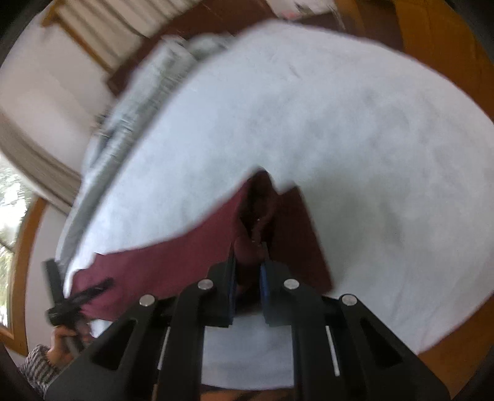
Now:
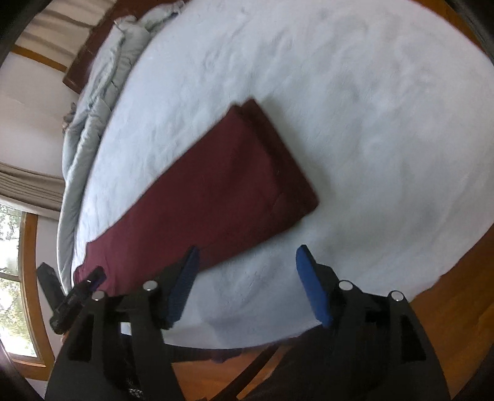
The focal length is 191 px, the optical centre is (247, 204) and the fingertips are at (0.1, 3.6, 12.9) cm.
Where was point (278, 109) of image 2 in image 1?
[315, 199]
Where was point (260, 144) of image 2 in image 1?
[294, 230]
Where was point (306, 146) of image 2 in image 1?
[334, 244]
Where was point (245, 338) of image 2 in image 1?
[247, 382]
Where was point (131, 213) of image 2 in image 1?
[154, 248]
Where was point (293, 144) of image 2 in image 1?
[323, 238]
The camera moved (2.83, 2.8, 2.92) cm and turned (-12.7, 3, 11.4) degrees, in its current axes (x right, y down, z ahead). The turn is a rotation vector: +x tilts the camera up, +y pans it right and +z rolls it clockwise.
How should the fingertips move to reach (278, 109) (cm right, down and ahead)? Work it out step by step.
Match in image 1: (315, 199)
Lens distortion: too large to triangulate
Estimated depth ≈ 15.9 cm
Right of the camera ≈ 2.9 cm
Down from the camera ≈ -8.8 cm
Offset = (right, down, depth) - fingertips = (2.9, -8.8, 15.9) - (0.1, 3.6, 12.9) = (2.8, -12.4, 3.0) cm
Between the fingers? no
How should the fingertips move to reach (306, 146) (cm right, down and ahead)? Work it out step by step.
Match in image 1: (334, 244)
Lens distortion: too large to triangulate
Estimated depth ≈ 14.1 cm
Right of the camera ≈ 4.7 cm
Down from the camera ≈ -4.6 cm
Offset = (right, down, depth) - fingertips = (4.7, -4.6, 14.1) - (0.1, 3.6, 12.9) = (4.6, -8.2, 1.2) cm
Between the fingers? no
